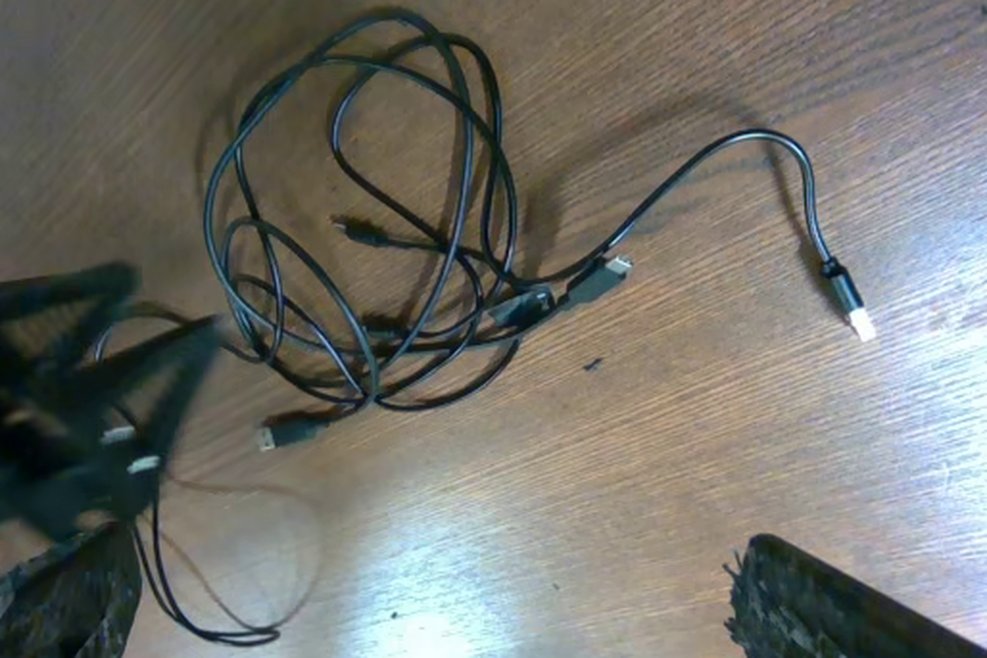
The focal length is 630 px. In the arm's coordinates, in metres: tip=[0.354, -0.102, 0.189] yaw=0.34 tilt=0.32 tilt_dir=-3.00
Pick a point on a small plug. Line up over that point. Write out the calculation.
Small plug: at (836, 273)
Where the gripper would land: (590, 258)
Error right in the picture ≈ 0.094 m
Error up in the picture ≈ 0.003 m
Picture right, in the arm's axes = (cos(yaw), sin(yaw)) = (cos(0.34), sin(0.34)) = (0.943, 0.333)
Picture up, in the arm's axes = (-sin(yaw), cos(yaw)) = (-0.333, 0.943)
Move = error right × picture right + error up × picture up = 0.094 × (0.943, 0.333) + 0.003 × (-0.333, 0.943) = (0.088, 0.034) m
Target = tip + move = (0.354, -0.102) + (0.088, 0.034) = (0.442, -0.068) m
Distance to move = √(0.088² + 0.034²) = 0.094 m
Lined up before the move (within 0.02 m)? 0.094 ≥ 0.02, so no
